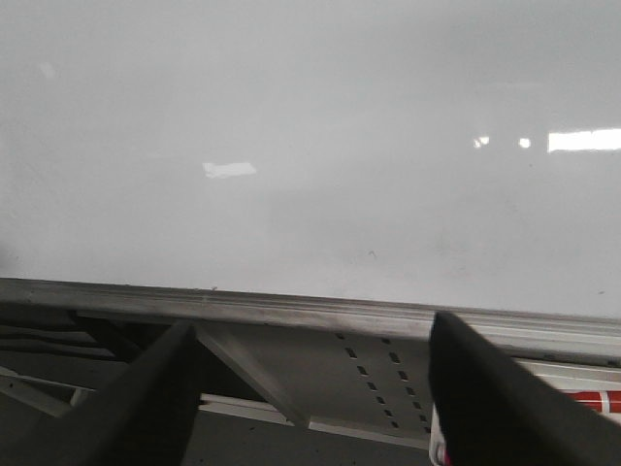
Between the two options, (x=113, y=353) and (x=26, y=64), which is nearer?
(x=26, y=64)

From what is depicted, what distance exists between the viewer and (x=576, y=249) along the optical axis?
214mm

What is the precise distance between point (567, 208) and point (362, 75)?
0.367 feet

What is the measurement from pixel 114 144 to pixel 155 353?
0.242 m

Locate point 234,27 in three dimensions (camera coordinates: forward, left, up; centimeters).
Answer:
(25.2, 4.2, 10.3)

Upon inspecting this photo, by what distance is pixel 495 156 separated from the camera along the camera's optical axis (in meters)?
0.218

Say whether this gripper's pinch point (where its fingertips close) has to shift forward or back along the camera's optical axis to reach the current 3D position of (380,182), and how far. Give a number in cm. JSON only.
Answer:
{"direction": "forward", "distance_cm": 12.4}

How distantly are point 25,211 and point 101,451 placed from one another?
13.41 inches

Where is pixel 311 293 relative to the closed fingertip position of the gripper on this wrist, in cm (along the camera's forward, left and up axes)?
(15.7, 0.2, -0.9)

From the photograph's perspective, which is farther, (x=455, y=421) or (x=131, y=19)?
(x=131, y=19)

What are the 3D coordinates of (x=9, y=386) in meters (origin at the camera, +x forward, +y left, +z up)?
(1.135, 0.724, -0.388)

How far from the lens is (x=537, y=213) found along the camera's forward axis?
0.712 ft

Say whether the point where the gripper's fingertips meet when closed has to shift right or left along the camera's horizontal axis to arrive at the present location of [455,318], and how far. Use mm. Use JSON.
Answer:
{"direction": "right", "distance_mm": 32}

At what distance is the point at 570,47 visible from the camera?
19.8 cm

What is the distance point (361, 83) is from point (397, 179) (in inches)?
1.96

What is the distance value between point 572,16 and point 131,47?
230 millimetres

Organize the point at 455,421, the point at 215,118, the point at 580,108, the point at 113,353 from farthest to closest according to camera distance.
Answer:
1. the point at 113,353
2. the point at 215,118
3. the point at 580,108
4. the point at 455,421

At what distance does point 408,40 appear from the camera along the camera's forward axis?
0.724 ft

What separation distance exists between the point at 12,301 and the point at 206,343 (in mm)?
178

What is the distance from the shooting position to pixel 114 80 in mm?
291

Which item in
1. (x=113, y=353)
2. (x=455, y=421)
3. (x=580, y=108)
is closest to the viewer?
(x=455, y=421)

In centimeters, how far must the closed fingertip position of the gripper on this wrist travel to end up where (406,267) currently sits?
13.9

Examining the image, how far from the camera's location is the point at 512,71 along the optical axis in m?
0.207

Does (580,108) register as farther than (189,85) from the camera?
No

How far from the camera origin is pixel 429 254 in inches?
9.48

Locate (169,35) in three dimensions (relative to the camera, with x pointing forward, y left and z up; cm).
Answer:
(26.8, 8.1, 10.5)

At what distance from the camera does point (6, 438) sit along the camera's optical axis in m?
1.170
